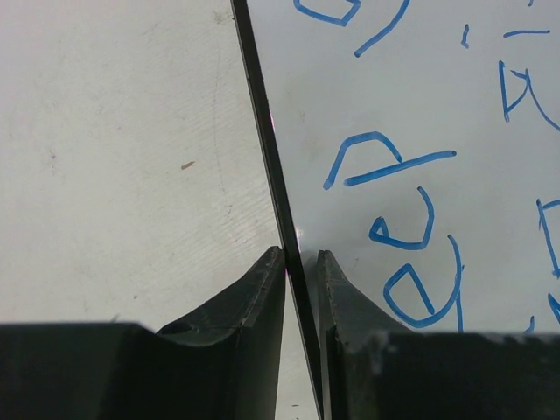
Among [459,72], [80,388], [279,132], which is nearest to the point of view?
[80,388]

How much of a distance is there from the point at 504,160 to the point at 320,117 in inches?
3.84

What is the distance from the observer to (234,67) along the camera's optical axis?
0.327 m

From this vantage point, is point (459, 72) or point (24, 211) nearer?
point (459, 72)

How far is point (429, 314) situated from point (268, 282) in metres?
0.088

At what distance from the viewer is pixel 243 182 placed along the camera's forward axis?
1.066 feet

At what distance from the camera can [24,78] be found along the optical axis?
359mm

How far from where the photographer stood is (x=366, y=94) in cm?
16.0

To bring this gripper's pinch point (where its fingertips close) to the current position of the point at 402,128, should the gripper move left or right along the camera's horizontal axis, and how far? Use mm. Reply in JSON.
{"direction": "right", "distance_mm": 45}

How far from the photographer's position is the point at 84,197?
34.9 centimetres

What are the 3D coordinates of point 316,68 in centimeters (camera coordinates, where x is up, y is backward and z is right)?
(5.8, -15.4, 1.5)

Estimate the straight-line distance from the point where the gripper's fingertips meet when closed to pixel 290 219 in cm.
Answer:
1.7

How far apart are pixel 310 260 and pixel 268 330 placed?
0.172 ft

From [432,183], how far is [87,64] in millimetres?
322

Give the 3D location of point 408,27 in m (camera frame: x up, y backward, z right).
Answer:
(0.084, -0.170, 0.059)

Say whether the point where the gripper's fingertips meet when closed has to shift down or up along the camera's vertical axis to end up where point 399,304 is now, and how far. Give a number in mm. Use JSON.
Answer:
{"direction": "down", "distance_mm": 21}

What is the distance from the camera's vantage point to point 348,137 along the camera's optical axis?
0.155m

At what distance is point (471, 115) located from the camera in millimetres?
174

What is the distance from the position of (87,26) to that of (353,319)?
37.6 centimetres

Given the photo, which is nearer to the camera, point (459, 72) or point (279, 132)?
point (279, 132)

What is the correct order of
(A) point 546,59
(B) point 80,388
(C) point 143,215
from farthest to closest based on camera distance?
(C) point 143,215 > (A) point 546,59 > (B) point 80,388

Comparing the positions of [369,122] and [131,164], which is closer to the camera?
[369,122]

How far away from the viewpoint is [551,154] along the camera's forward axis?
0.187 meters

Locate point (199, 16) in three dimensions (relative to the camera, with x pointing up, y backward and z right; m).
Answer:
(0.166, -0.332, -0.068)

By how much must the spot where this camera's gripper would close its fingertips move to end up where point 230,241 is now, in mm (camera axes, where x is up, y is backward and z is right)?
(-8, -177, -50)

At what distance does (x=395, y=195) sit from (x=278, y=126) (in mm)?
57

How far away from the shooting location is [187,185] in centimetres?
33.3
